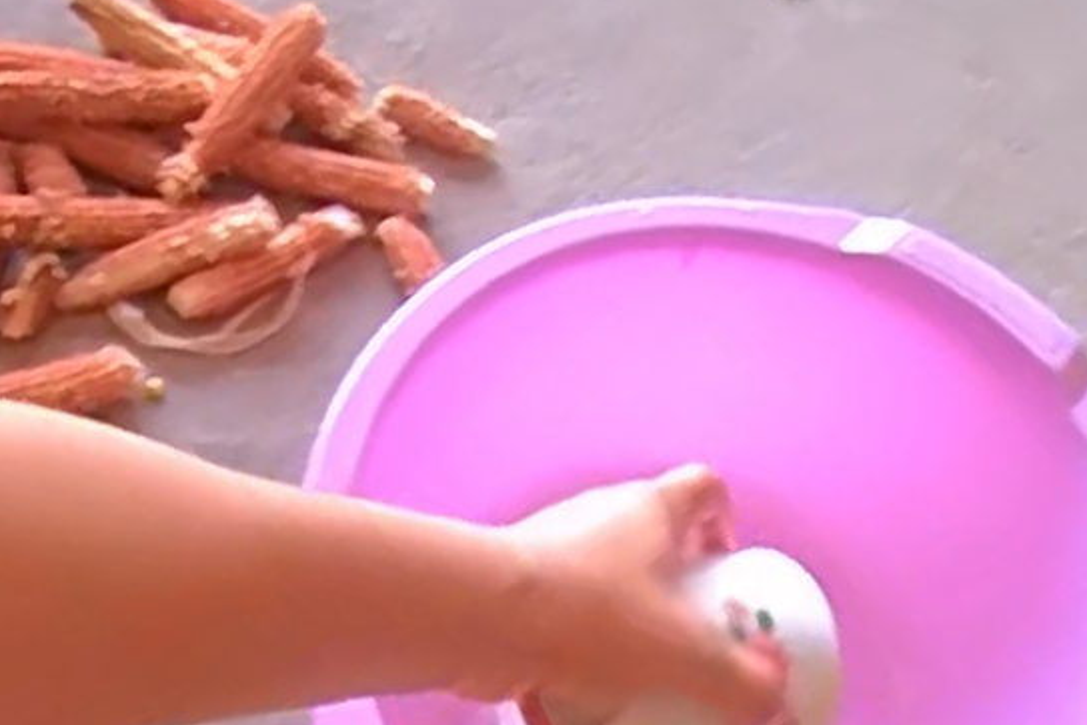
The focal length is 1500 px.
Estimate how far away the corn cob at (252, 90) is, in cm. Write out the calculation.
Edge pixels: (321, 15), (167, 199)
Actual size: about 14.5 cm
Apparent size = sqrt((321 - 167)^2 + (199 - 15)^2) = 240 px
Depth = focal length * actual size / apparent size = 1500 * 14.5 / 240 = 90.6 cm
